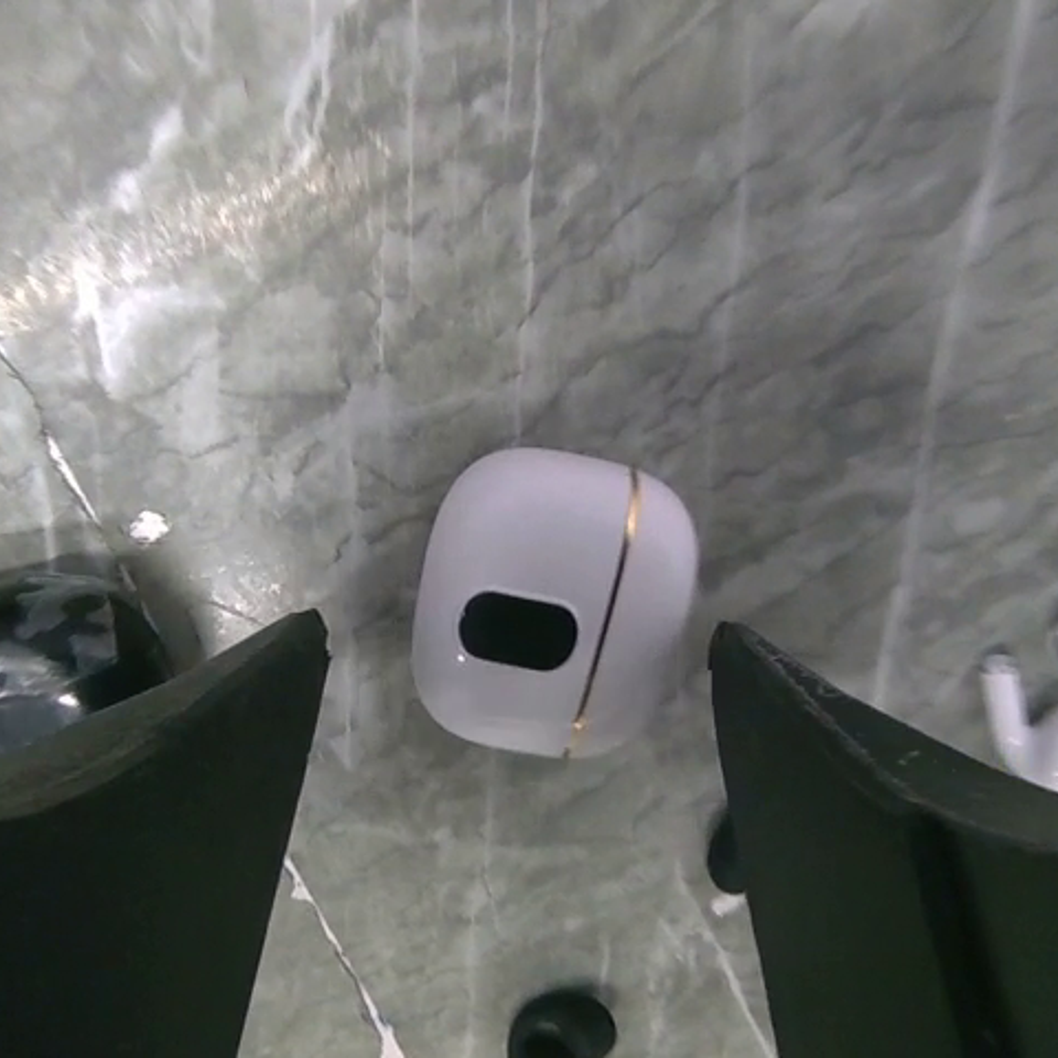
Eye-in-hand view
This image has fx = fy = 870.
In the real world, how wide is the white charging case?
4.4 cm
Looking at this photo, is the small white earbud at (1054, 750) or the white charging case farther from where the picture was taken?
The small white earbud
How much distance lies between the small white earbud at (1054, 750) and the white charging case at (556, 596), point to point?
10.8 cm
